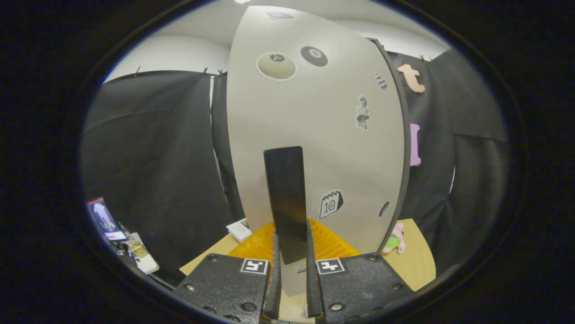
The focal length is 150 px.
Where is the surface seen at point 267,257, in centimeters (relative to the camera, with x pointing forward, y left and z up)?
(7.8, 1.6, -6.7)

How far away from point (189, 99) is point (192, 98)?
3.3 centimetres

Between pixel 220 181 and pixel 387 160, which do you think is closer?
pixel 387 160

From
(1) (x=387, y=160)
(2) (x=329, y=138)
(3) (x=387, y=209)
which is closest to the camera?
(2) (x=329, y=138)

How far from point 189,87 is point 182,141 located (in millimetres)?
503

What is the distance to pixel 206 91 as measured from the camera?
877 mm

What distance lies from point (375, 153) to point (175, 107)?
3.842ft

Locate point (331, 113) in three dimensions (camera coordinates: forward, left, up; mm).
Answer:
(146, -43, 67)

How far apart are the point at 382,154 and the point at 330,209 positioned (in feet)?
0.448

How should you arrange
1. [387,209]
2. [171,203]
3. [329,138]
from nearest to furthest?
[329,138]
[387,209]
[171,203]

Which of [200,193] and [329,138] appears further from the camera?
[200,193]

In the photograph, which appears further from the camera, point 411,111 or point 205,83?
point 205,83

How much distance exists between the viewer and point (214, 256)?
2.46 inches

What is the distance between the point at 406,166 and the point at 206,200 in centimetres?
114.8

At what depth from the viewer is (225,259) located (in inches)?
2.45

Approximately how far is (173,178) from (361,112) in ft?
3.527

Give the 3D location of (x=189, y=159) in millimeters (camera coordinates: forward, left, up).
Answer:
(842, 715, 69)

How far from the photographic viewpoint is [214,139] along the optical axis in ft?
3.278

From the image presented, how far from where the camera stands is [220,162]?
3.315 feet

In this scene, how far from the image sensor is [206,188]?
0.934 metres

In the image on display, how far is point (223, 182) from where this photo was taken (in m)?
1.053

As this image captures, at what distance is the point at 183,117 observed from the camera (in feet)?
2.554

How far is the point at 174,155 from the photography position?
2.465 ft
